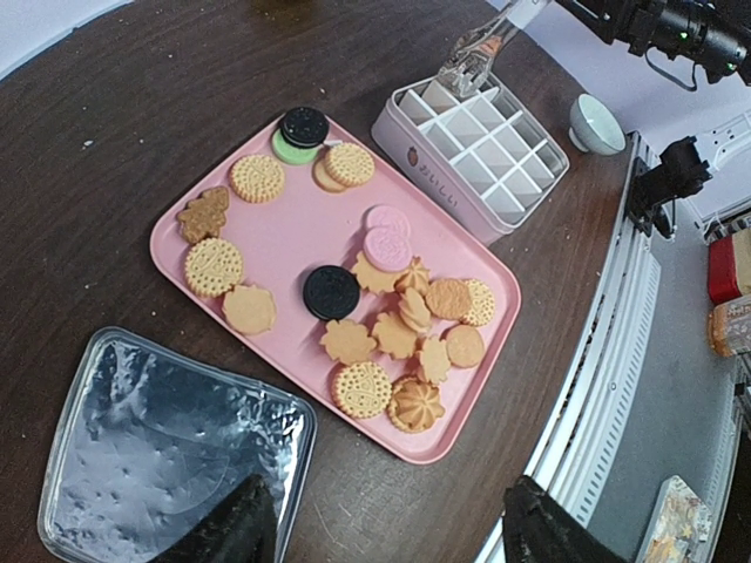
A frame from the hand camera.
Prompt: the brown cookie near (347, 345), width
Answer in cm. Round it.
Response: 4 cm.

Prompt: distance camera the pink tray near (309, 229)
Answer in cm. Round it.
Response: 34 cm.

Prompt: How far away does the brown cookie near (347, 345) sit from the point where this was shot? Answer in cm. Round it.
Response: 30 cm.

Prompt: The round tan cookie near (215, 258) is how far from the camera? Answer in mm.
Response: 287 mm.

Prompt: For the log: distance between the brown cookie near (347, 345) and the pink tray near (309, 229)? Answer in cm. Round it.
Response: 11 cm.

